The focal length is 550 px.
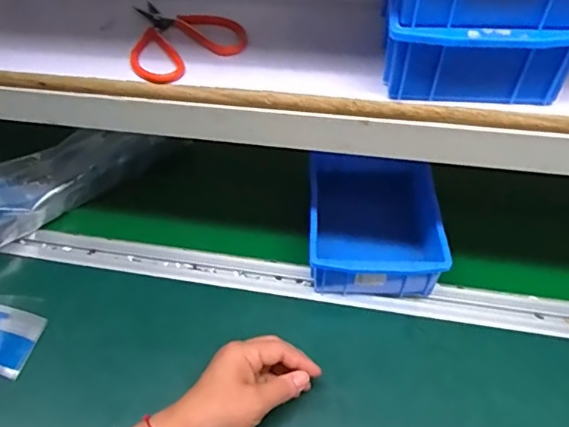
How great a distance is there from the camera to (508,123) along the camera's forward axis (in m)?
0.43

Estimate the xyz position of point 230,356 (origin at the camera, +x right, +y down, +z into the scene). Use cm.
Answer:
(-4.7, 12.1, 45.9)

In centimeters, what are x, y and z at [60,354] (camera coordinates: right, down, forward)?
(-22.4, 14.1, 52.8)

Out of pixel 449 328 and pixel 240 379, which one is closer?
pixel 240 379

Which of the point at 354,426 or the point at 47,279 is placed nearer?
the point at 354,426

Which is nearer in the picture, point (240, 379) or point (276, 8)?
point (240, 379)

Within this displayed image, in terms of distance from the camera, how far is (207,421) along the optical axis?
43.2 cm

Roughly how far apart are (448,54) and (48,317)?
0.45 m

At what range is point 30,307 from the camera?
55.9 centimetres

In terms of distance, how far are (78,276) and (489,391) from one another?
43.5 centimetres

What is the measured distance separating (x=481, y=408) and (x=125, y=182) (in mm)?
463

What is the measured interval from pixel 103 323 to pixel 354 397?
10.31 inches

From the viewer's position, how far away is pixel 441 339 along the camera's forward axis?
55.0cm

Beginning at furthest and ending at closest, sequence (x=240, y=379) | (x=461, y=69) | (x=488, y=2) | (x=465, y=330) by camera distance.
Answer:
(x=465, y=330), (x=240, y=379), (x=461, y=69), (x=488, y=2)

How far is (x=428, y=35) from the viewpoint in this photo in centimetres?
38.1

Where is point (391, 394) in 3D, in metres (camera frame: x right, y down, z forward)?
(0.097, 0.168, 0.517)

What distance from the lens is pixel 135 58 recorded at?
461 millimetres

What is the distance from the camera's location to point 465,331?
55.5 cm

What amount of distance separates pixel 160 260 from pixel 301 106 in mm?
273

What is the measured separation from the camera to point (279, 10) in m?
0.53

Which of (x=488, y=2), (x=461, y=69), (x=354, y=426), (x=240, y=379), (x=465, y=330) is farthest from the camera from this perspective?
(x=465, y=330)

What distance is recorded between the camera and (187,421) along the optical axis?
42.9 centimetres

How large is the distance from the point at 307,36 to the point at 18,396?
0.44m
